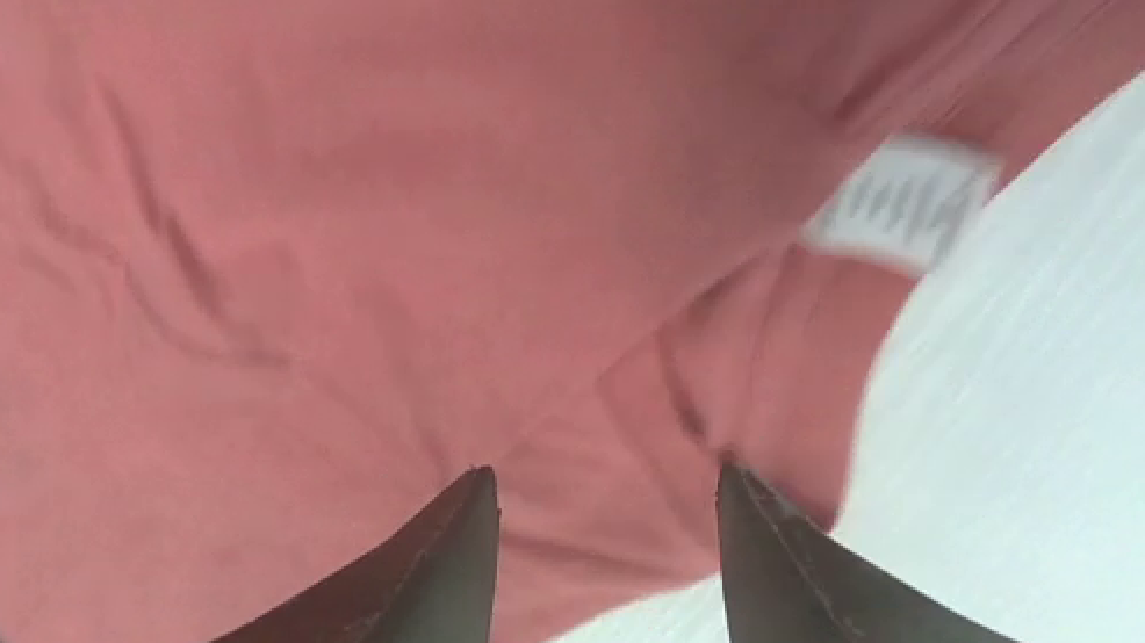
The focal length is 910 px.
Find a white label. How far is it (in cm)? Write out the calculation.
Pixel: (902, 198)
Edge pixels: (857, 258), (963, 144)
Span in pixels = √((963 − 857)² + (258 − 144)²) = 156 px
Real span ≈ 3.1 cm
Distance from the camera = focal length × real span ÷ span in pixels = 910 × 3.1 ÷ 156 = 18.1 cm
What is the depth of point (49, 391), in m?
0.27
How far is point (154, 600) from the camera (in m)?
0.33
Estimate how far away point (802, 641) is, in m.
0.09
